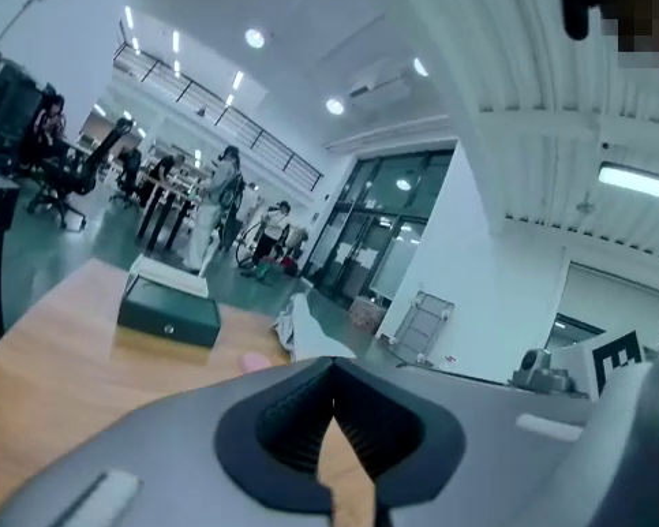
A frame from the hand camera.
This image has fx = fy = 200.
From where the picture was taken, the surface at (452, 144) is about 3.6 m away.
The surface at (397, 326) has a depth from the camera of 3.2 m.
The segment joining the surface at (313, 89) and the surface at (337, 216) has a length of 3.5 m.
From where the picture was taken, the surface at (214, 118) is about 4.2 m away.
The distance from the surface at (407, 262) to the surface at (397, 326) is 1.3 m.
The picture puts the surface at (161, 377) at a depth of 0.3 m.
